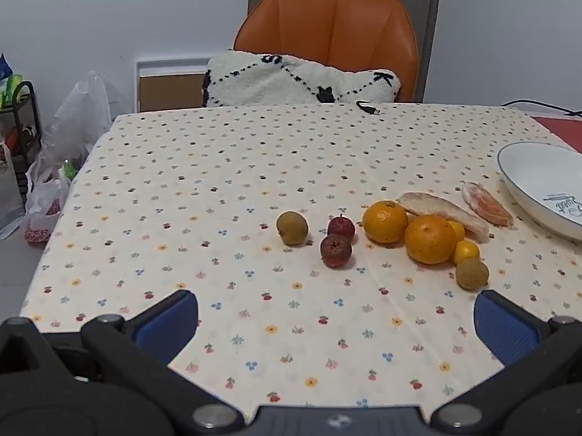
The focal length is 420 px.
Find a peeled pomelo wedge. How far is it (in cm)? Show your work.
Pixel: (447, 215)
Edge pixels: (402, 194), (489, 231)
Apparent size = √((489 − 402)² + (231 − 194)²) = 95 px
Real size ≈ 8.9 cm
Depth = focal length × real size / apparent size = 420 × 8.9 / 95 = 39.3 cm
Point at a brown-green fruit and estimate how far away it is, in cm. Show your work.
Pixel: (291, 227)
Edge pixels: (288, 210), (297, 245)
Apparent size = √((297 − 288)² + (245 − 210)²) = 36 px
Real size ≈ 3.0 cm
Depth = focal length × real size / apparent size = 420 × 3.0 / 36 = 35.0 cm
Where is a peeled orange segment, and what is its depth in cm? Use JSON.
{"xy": [487, 204], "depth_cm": 40.4}
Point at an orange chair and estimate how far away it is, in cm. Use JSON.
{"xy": [328, 35], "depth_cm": 105.2}
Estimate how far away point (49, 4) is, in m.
1.30
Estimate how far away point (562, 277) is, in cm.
33.8
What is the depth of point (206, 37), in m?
1.63
